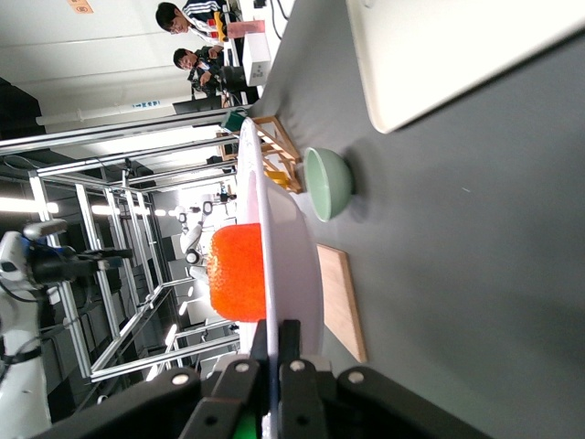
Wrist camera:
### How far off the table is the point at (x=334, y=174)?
0.04 metres

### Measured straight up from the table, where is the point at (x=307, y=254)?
0.19 metres

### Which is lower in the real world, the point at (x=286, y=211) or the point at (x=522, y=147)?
the point at (x=522, y=147)

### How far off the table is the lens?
0.22 metres

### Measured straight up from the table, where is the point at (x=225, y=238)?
0.23 metres

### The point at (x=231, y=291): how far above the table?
0.23 metres

